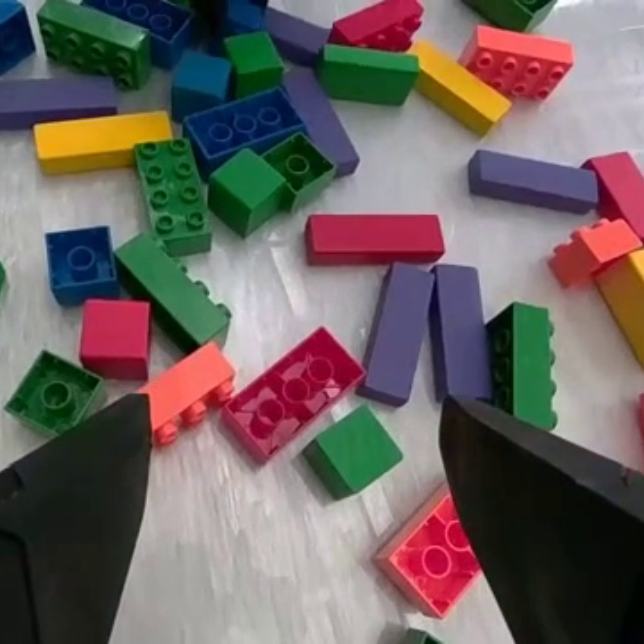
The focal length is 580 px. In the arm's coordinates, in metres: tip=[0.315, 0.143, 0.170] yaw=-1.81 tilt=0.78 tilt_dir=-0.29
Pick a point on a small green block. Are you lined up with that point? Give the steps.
Small green block: pixel (355, 449)
Spot straight below the gripper: (253, 513)
Error right in the image ≈ 0.043 m
Error up in the image ≈ 0.025 m
Image right, in the arm's axes = (cos(yaw), sin(yaw)) = (cos(-1.81), sin(-1.81)) = (-0.237, -0.972)
Image up, in the arm's axes = (-sin(yaw), cos(yaw)) = (0.972, -0.237)
Move = error right * image right + error up * image up = 0.043 * (-0.237, -0.972) + 0.025 * (0.972, -0.237) = (0.014, -0.048) m
New position = tip + move = (0.315, 0.143) + (0.014, -0.048) = (0.329, 0.095) m
Length of the move = sqrt(0.014^2 + (-0.048)^2) = 0.050 m
Lined up (within 0.02 m)? 0.050 >= 0.02, so no
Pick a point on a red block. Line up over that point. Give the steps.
Red block: pixel (292, 390)
Spot straight below the gripper: (253, 513)
Error right in the image ≈ 0.018 m
Error up in the image ≈ 0.055 m
Image right, in the arm's axes = (cos(yaw), sin(yaw)) = (cos(-1.81), sin(-1.81)) = (-0.237, -0.972)
Image up, in the arm's axes = (-sin(yaw), cos(yaw)) = (0.972, -0.237)
Move = error right * image right + error up * image up = 0.018 * (-0.237, -0.972) + 0.055 * (0.972, -0.237) = (0.049, -0.031) m
New position = tip + move = (0.315, 0.143) + (0.049, -0.031) = (0.364, 0.112) m
Length of the move = sqrt(0.049^2 + (-0.031)^2) = 0.058 m
Lined up already (within 0.02 m)? 0.058 >= 0.02, so no
